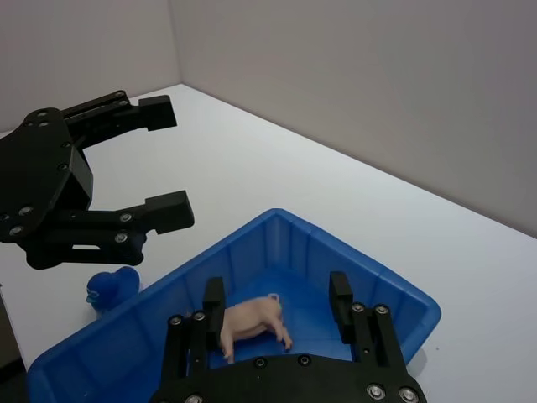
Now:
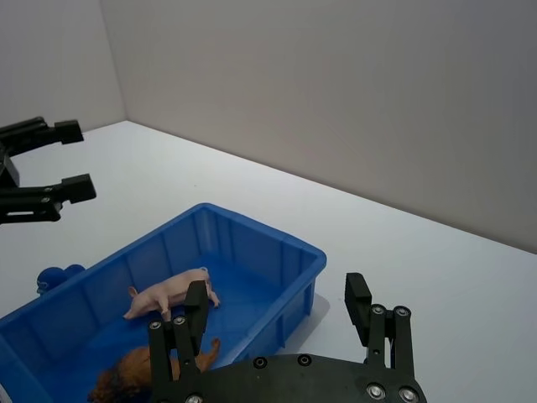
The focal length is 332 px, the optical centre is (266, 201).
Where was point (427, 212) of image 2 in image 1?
out of view
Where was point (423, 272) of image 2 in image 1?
out of view
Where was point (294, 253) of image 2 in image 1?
[392, 295]
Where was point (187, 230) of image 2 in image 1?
[255, 241]
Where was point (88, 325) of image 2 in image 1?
[141, 350]
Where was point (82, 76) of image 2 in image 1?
[138, 34]
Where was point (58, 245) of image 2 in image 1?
hidden
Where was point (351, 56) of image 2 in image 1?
[481, 26]
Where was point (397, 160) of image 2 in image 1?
[518, 167]
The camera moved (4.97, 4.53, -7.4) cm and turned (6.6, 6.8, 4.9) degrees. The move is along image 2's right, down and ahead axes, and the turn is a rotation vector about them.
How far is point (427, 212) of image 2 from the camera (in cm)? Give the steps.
Match in image 1: out of view, so can't triangulate
Estimated depth ≈ 49.9 cm
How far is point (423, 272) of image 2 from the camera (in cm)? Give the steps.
Match in image 1: out of view, so can't triangulate
Estimated depth ≈ 40.0 cm
